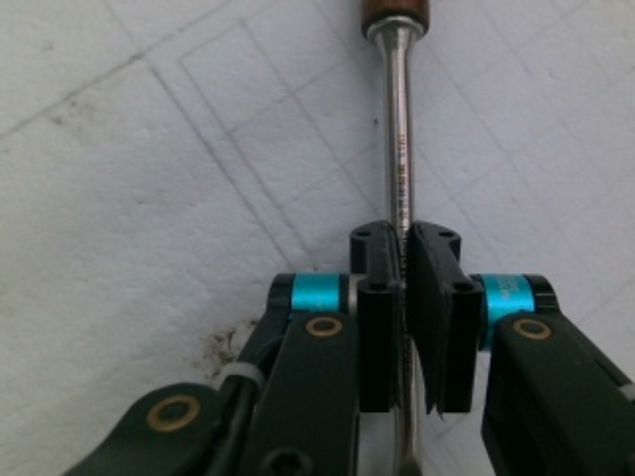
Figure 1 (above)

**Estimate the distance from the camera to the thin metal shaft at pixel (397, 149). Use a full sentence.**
The estimated depth of the thin metal shaft at pixel (397, 149) from the camera is 9.2 cm.

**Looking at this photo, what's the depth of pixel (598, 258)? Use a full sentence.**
Relative to the camera, pixel (598, 258) sits at a depth of 11.3 cm.

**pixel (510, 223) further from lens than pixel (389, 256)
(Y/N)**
Y

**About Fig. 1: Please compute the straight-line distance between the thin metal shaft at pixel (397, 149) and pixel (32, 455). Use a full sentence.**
The distance separating the thin metal shaft at pixel (397, 149) and pixel (32, 455) is roughly 11.5 cm.

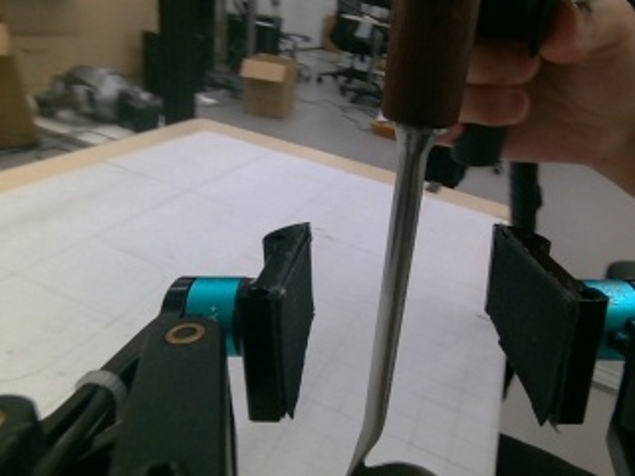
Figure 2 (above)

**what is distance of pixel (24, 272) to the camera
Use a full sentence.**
From where the picture was taken, pixel (24, 272) is about 36.3 cm away.

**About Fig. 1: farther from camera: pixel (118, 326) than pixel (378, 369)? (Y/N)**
Y

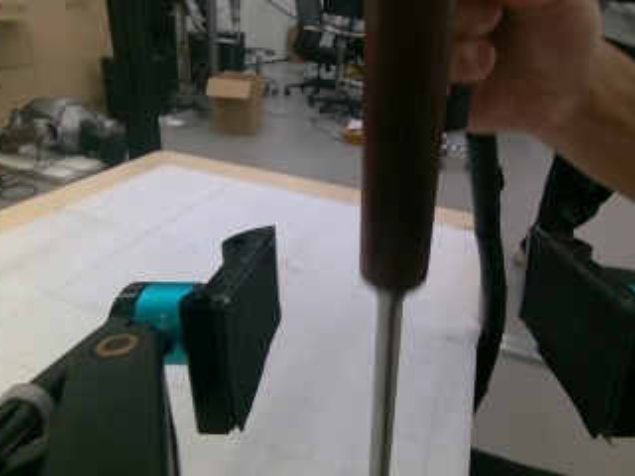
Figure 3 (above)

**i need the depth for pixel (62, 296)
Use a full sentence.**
Pixel (62, 296) lies at roughly 40.9 cm from the camera.

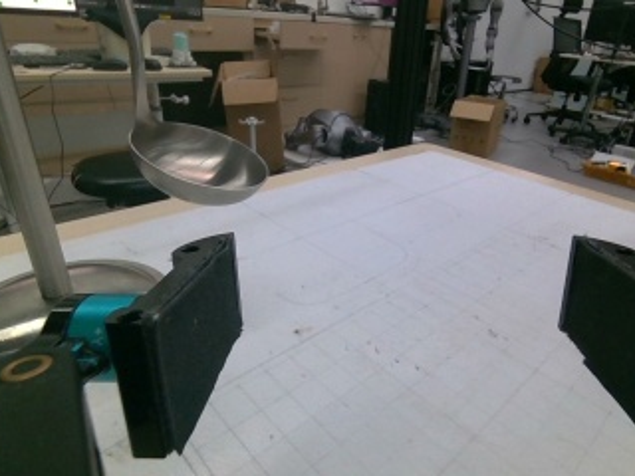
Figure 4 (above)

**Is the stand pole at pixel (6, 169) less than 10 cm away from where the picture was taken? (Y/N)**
N

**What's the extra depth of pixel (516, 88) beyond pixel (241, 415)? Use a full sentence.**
Measured from the camera, pixel (516, 88) sits behind pixel (241, 415) by 434.7 cm.

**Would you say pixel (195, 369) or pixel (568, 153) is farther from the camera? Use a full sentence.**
Depth comparison of pixel (195, 369) and pixel (568, 153): the farther is pixel (568, 153).

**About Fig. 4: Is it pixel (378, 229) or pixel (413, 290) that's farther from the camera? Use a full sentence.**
Comparing pixel (378, 229) with pixel (413, 290), the object at greater depth is pixel (378, 229).

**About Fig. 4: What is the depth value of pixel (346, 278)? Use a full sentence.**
From the lens, pixel (346, 278) is about 38.5 cm away.

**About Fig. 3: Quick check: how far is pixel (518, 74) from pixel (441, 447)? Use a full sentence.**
In the real scene, pixel (518, 74) and pixel (441, 447) are separated by 23.7 cm, point to point.

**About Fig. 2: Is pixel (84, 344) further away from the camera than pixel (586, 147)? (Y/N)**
Y

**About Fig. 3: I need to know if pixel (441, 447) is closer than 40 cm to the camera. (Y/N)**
Y

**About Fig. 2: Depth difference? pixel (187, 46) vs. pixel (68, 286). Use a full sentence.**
The depth of pixel (187, 46) exceeds that of pixel (68, 286) by 105.5 cm.

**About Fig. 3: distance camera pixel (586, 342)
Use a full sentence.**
The z-distance from the camera to pixel (586, 342) is 7.4 cm.

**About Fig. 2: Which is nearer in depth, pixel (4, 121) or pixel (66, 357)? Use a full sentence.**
Looking at pixel (4, 121) and pixel (66, 357), what sits nearer the lens is pixel (66, 357).

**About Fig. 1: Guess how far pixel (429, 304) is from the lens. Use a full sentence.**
The scene depth at pixel (429, 304) is 7.9 cm.

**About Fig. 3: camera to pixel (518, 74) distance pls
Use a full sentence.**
Pixel (518, 74) appears at a camera distance of 19.7 cm.

